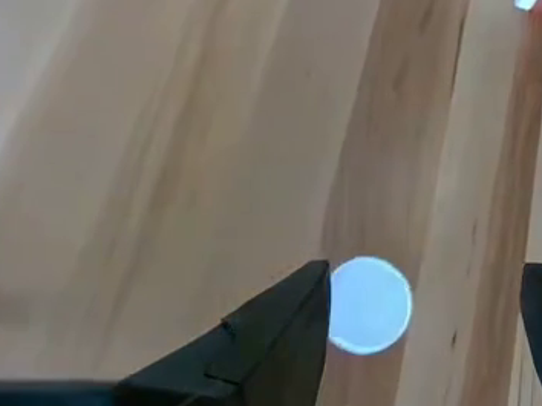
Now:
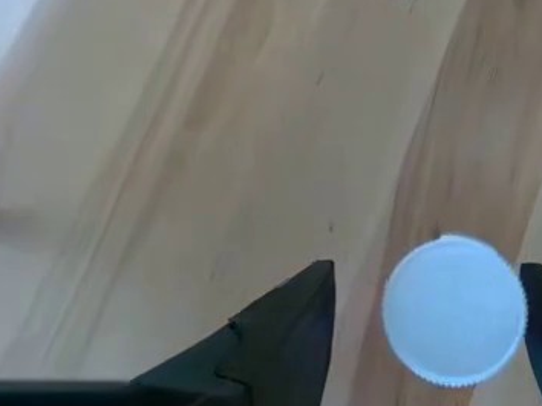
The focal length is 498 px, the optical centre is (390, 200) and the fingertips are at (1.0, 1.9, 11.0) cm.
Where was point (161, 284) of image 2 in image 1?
[145, 336]
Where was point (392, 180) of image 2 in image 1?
[318, 220]
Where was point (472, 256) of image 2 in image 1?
[376, 273]
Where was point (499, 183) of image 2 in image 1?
[399, 215]
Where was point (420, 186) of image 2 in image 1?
[340, 223]
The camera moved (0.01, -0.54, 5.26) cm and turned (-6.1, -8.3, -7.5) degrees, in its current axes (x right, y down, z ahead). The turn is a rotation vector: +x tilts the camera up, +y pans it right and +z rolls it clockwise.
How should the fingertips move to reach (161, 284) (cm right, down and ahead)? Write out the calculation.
In image 1: (145, 336)
Lens distortion: small
Without the rotation = (145, 336) rotated by (6.1, 8.3, 7.5) degrees = (222, 248)
Parallax in x = 222 - 161 = 61 px
Pixels from centre = 222 - 390 = -168 px
Depth = (focal length * move right - pixels from centre * move ahead) / parallax = (498 * 0.01 - (-168) * 5.26) / 61 = (4.98 - (-883.68)) / 61 = 888.66 / 61 = 14.6 cm
Right of the camera = (x - centre x) * depth / focal length = (161 - 390) * 14.6 / 498 = -6.7 cm
Down from the camera = (y - centre y) * depth / focal length = (284 - 200) * 14.6 / 498 = 2.5 cm
Offset = (right, down, depth) - fingertips = (-6.7, 2.5, 14.6) - (1.0, 1.9, 11.0) = (-7.7, 0.6, 3.6) cm
Between the fingers? no
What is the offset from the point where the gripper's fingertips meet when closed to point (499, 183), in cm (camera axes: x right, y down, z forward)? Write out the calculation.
In image 1: (399, 215)
Lens distortion: small
Without the rotation = (399, 215) rotated by (6.1, 8.3, 7.5) degrees = (473, 168)
Parallax in x = 473 - 499 = -26 px
Pixels from centre = 473 - 390 = 83 px
Depth = (focal length * move right - pixels from centre * move ahead) / parallax = (498 * 0.01 - 83 * 5.26) / (-26) = (4.98 - 436.58) / (-26) = -431.6 / (-26) = 16.6 cm
Right of the camera = (x - centre x) * depth / focal length = (499 - 390) * 16.6 / 498 = 3.6 cm
Down from the camera = (y - centre y) * depth / focal length = (183 - 200) * 16.6 / 498 = -0.6 cm
Offset = (right, down, depth) - fingertips = (3.6, -0.6, 16.6) - (1.0, 1.9, 11.0) = (2.6, -2.5, 5.6) cm
Between the fingers? no
